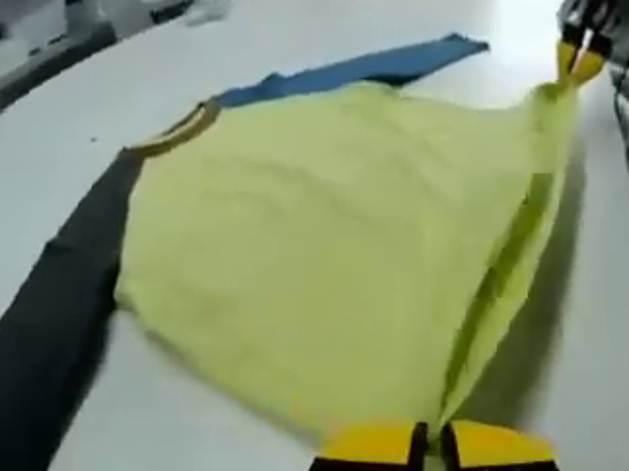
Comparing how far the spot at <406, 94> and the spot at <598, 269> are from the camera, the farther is the spot at <406, 94>.
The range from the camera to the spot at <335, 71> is 20.7 in.
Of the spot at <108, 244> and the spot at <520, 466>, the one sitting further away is the spot at <108, 244>.
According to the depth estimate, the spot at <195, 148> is 15.4 in from the camera.
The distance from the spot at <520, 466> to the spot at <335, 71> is 20.8 in.
